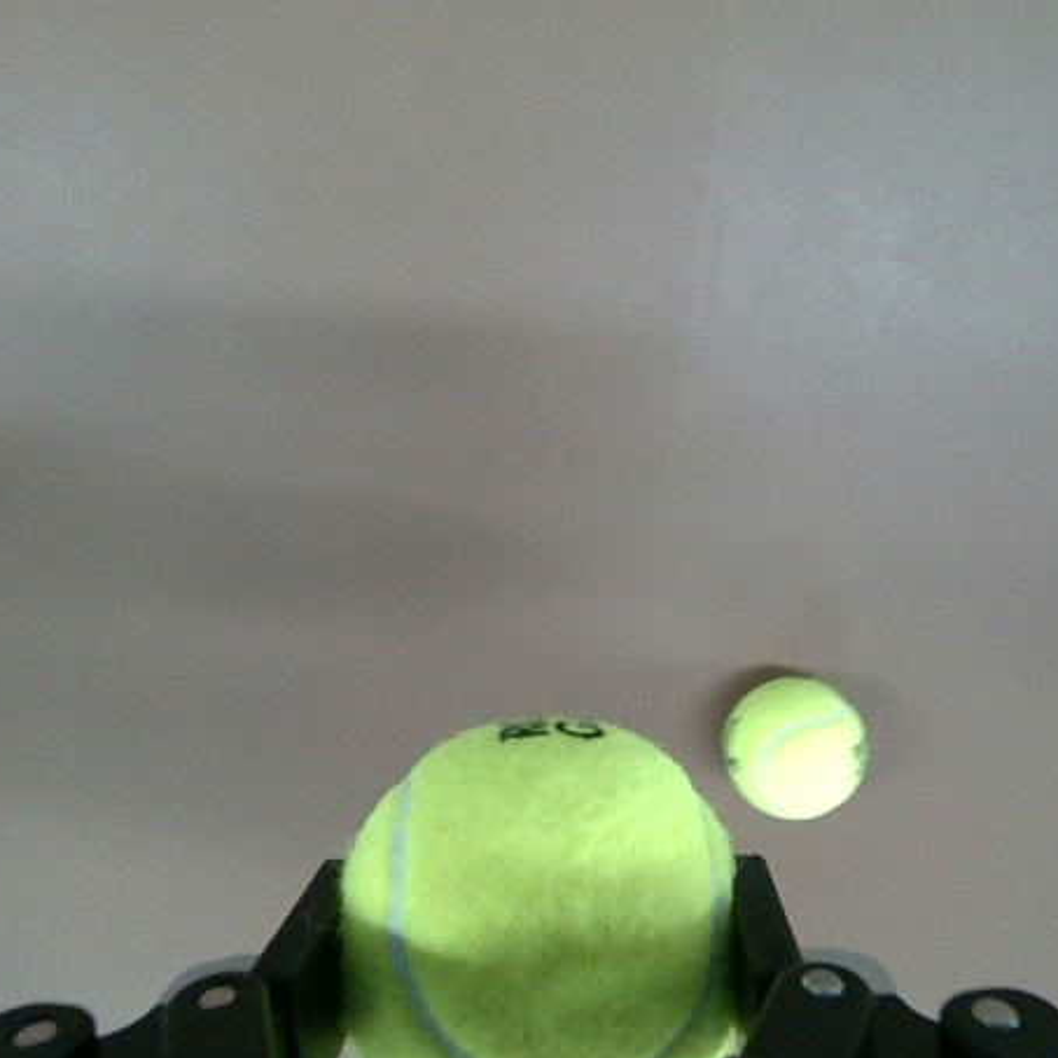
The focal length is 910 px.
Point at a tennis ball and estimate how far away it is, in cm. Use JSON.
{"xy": [792, 736], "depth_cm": 42.3}
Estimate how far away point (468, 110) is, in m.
0.40
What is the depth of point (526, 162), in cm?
40.6
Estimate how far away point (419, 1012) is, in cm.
12.3
